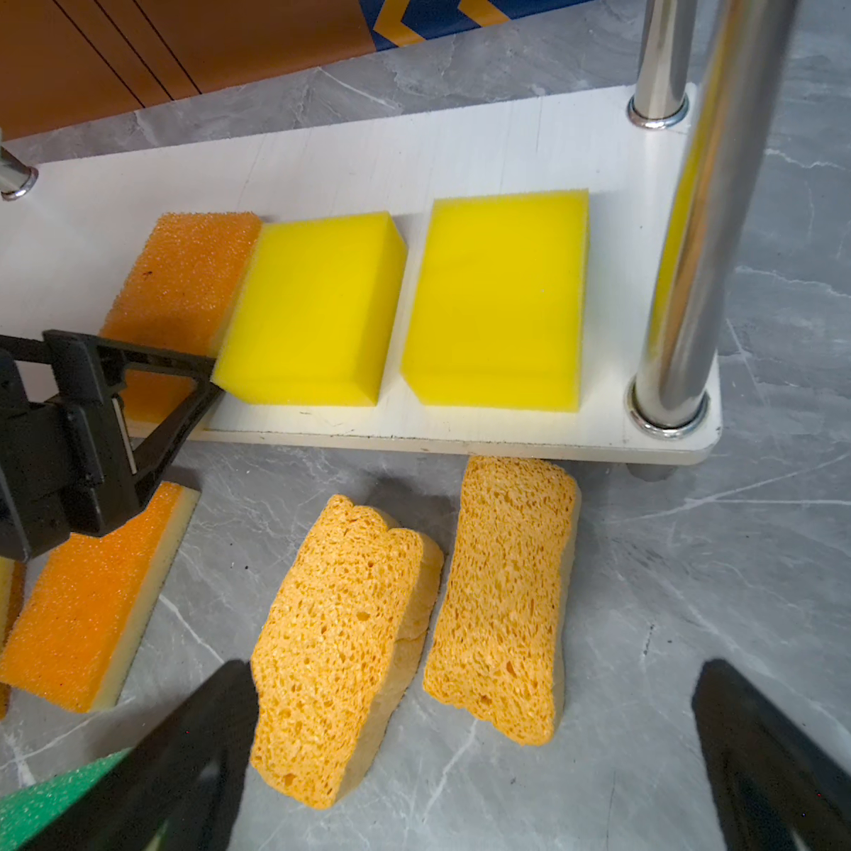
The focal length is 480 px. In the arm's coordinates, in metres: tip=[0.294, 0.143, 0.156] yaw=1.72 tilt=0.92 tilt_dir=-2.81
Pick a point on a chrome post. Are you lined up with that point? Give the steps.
Chrome post: at (693, 257)
Where the gripper would land if lowered vertically: (542, 662)
Offset right in the image ≈ 0.053 m
Offset up in the image ≈ 0.079 m
Image right, in the arm's axes = (cos(yaw), sin(yaw)) = (cos(1.72), sin(1.72)) = (-0.149, 0.989)
Image up, in the arm's axes = (-sin(yaw), cos(yaw)) = (-0.989, -0.149)
Move = offset right × image right + offset up × image up = 0.053 × (-0.149, 0.989) + 0.079 × (-0.989, -0.149) = (-0.086, 0.041) m
Target = tip + move = (0.294, 0.143) + (-0.086, 0.041) = (0.208, 0.184) m
Length of the move = √((-0.086)² + 0.041²) = 0.095 m
Lined up (within 0.02 m)? 0.095 ≥ 0.02, so no
